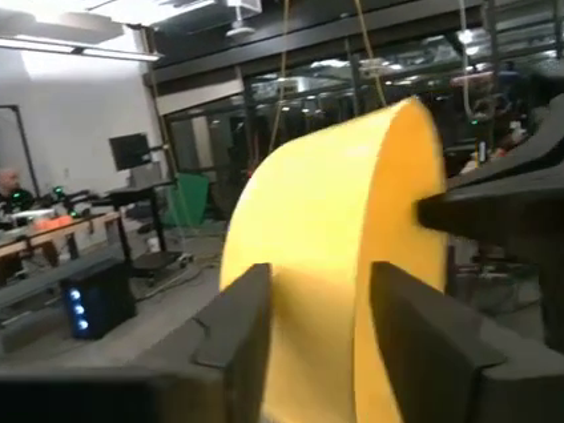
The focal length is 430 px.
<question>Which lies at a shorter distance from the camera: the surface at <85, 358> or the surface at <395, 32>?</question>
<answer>surface at <85, 358></answer>
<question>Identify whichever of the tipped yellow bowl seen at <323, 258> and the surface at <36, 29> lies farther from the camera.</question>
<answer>surface at <36, 29></answer>
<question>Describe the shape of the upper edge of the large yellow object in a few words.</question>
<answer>Curved and rounded</answer>
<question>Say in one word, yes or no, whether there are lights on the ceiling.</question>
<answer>Yes</answer>
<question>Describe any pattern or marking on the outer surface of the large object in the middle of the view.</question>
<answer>Its surface is plain and smooth, with no visible print or pattern.</answer>
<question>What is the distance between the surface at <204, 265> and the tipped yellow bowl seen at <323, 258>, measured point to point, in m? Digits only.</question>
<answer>4.53</answer>
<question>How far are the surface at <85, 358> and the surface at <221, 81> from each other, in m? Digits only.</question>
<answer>3.56</answer>
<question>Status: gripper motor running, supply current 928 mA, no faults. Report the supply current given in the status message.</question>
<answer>928 mA</answer>
